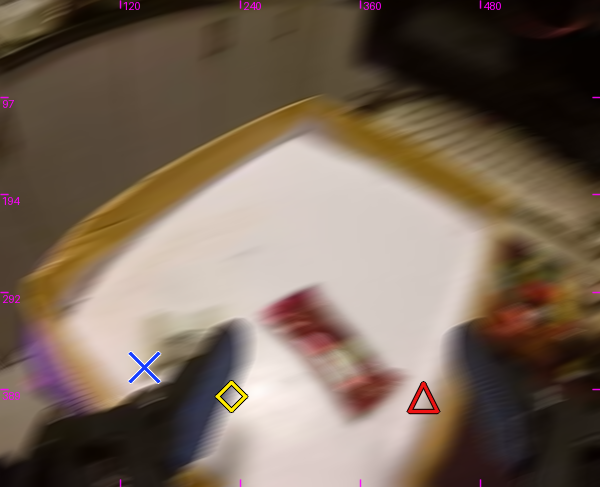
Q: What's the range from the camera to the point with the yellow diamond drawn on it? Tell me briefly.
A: 172 mm.
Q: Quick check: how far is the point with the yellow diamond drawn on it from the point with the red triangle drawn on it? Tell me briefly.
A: Looks like 111 mm.
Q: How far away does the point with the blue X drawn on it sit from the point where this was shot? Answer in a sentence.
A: It's 173 mm away.
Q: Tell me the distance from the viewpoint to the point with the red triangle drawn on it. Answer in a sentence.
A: I'd estimate 181 mm.
